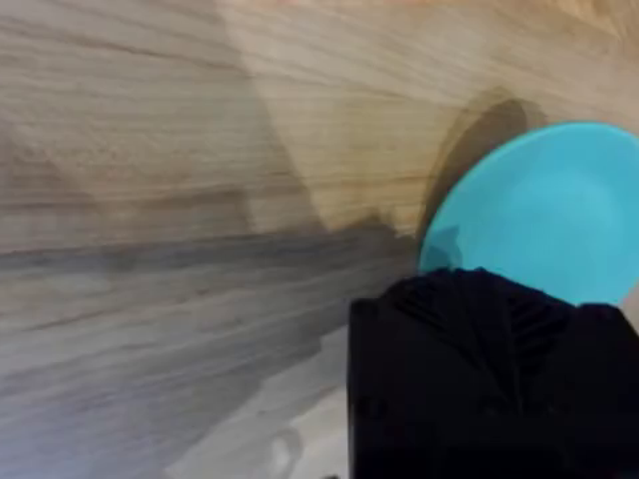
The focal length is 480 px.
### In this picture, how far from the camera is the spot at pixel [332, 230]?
Estimated at 16.5 centimeters.

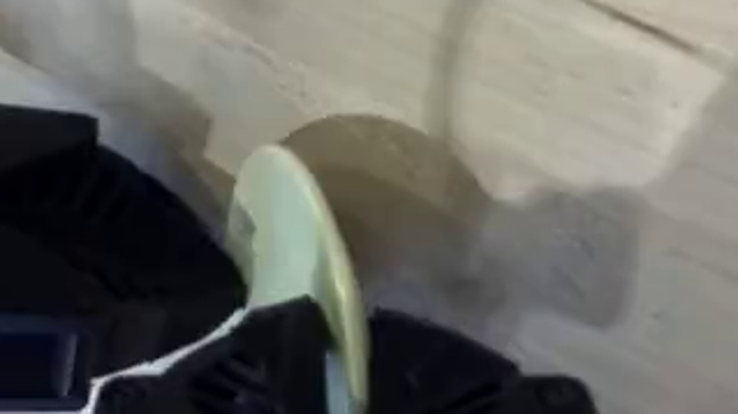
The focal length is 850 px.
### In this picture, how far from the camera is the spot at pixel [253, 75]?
Estimated at 24.4 centimeters.

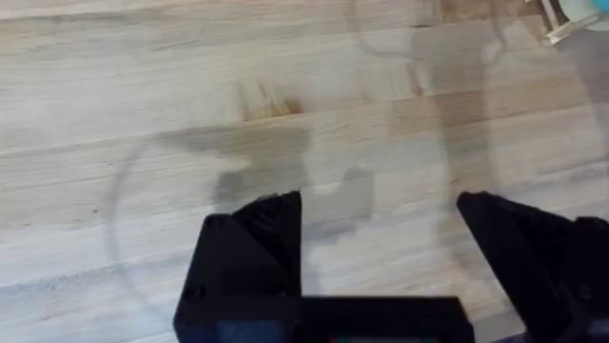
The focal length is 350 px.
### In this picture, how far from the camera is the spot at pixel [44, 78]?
Estimated at 36.8 centimeters.

